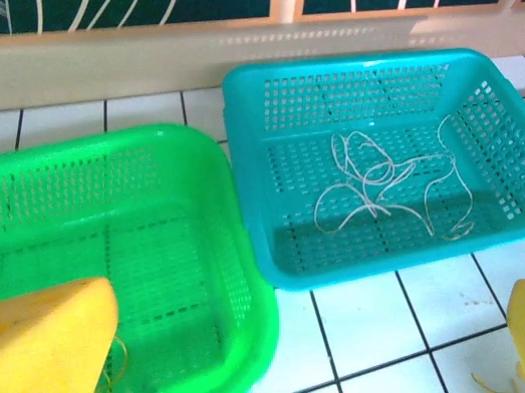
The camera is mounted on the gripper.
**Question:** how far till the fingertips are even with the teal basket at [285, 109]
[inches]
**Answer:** Around 16.0 in

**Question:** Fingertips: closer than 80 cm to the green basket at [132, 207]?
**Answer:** Yes

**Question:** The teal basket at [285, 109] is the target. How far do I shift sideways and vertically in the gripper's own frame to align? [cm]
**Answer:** 2.9 cm left / 10.0 cm down

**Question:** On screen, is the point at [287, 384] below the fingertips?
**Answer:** Yes

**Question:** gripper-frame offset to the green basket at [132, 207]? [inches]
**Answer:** 7.7 in left / 6.9 in down / 11.7 in forward

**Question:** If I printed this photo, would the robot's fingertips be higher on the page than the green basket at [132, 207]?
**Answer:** No

